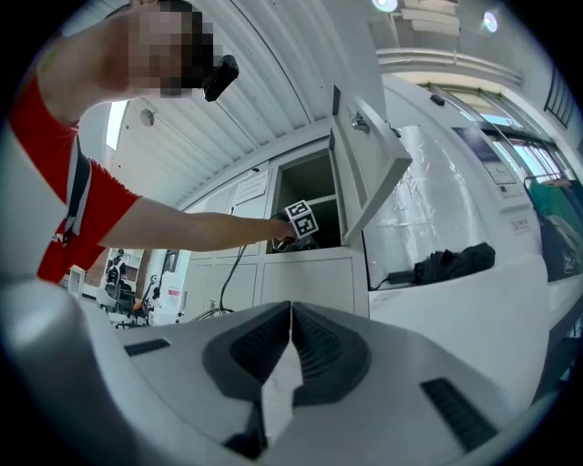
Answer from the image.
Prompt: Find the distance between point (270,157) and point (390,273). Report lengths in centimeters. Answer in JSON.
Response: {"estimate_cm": 168.6}

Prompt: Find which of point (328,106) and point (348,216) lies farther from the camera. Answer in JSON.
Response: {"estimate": "point (328,106)"}

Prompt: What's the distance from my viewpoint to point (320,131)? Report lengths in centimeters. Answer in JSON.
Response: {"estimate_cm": 122.7}

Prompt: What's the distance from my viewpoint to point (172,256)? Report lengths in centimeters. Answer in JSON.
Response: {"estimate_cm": 294.6}

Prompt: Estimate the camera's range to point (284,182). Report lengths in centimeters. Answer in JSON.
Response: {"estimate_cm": 62.7}

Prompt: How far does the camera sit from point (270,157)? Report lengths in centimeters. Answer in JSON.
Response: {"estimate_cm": 154.4}

